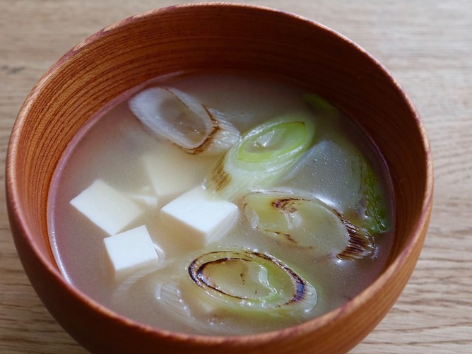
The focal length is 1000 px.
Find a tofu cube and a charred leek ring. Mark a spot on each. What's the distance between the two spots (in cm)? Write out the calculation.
Tofu cube: at (198, 217), depth ≈ 28.8 cm
Charred leek ring: at (251, 281), depth ≈ 27.6 cm
Difference across the image ≈ 2.3 cm
Depth difference = 28.8 − 27.6 = 1.2 cm
Distance = √(difference across the image² + depth difference²) = √(2.3² + 1.2²) = 2.6 cm
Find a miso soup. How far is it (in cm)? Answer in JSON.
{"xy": [220, 206], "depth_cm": 29.3}
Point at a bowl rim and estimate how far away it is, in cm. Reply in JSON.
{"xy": [200, 337], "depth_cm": 23.6}
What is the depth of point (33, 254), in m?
0.25
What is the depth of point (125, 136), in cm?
31.8
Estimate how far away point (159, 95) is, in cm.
32.4
